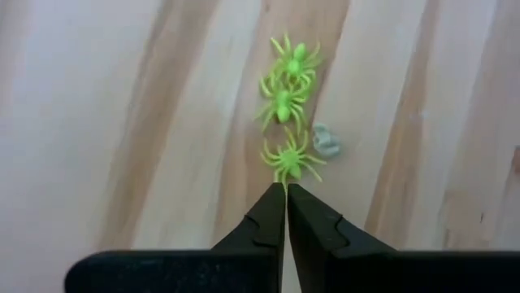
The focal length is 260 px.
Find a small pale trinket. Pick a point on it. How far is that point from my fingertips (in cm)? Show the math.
Where the fingertips would meet: at (286, 195), depth ≈ 11.0 cm
Small pale trinket: at (327, 142), depth ≈ 13.3 cm
Ahead = object depth - fingertip depth = 13.3 - 11.0 = 2.3 cm
Right of the fingertips ≈ 2.3 cm
Down from the fingertips ≈ -2.2 cm
Distance = sqrt(ahead^2 + right^2 + down^2) = sqrt(2.3^2 + 2.3^2 + (-2.2)^2) = 3.9 cm
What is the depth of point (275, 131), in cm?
12.7
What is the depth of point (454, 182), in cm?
15.3
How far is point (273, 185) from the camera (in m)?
0.103
